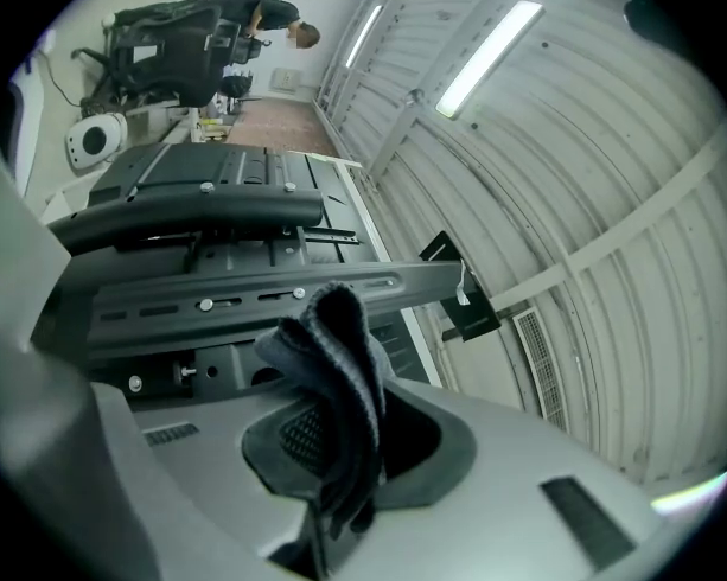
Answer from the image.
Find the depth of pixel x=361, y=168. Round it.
100 cm.
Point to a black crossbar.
x=252, y=300
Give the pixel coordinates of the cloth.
x=332, y=349
